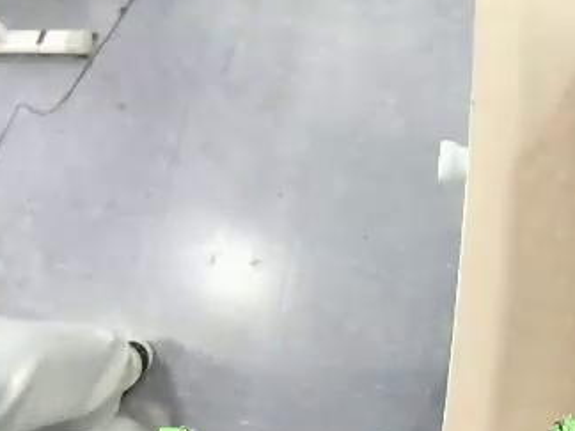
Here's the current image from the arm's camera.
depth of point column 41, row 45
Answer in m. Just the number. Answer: 1.48
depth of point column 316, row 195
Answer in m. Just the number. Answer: 1.28
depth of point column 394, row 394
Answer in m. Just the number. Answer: 1.15
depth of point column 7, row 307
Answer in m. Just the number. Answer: 1.34
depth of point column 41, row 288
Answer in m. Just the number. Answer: 1.34
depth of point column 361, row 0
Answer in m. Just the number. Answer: 1.38
